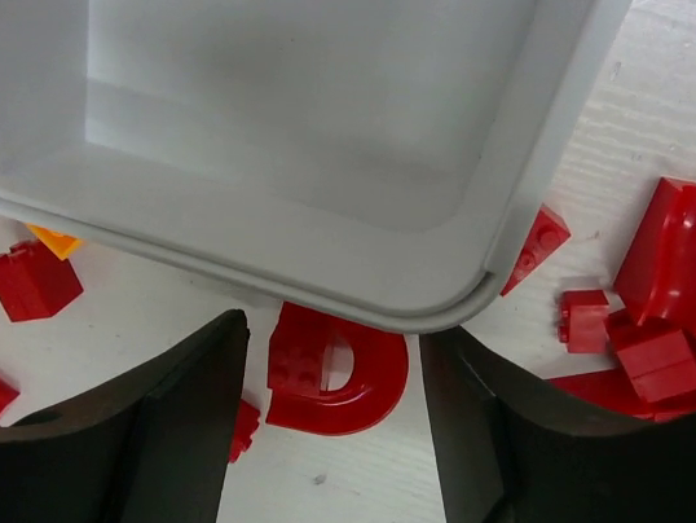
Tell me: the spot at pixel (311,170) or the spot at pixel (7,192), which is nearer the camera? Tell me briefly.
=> It's the spot at pixel (7,192).
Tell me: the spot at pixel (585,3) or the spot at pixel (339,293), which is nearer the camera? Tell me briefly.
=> It's the spot at pixel (585,3).
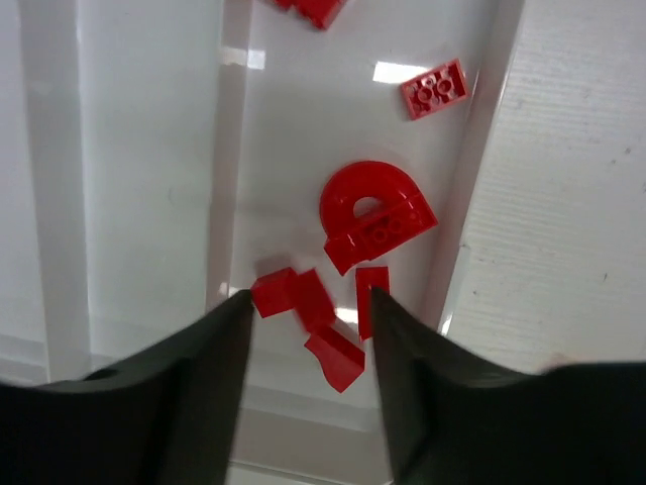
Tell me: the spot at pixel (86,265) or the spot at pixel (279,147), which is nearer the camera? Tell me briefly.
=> It's the spot at pixel (279,147).
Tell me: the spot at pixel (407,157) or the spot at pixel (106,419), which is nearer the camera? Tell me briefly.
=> It's the spot at pixel (106,419).
